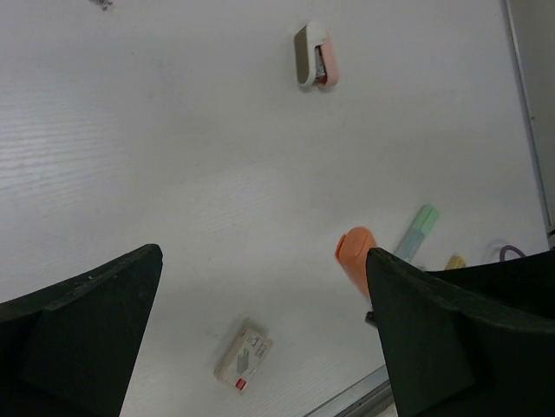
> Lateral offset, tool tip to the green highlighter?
207 mm right
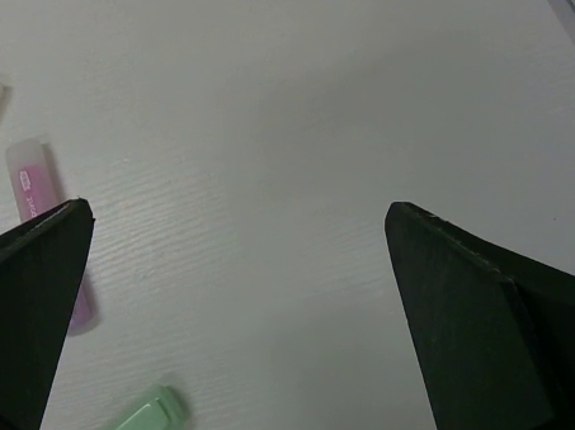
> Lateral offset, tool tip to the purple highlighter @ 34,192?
118 mm left
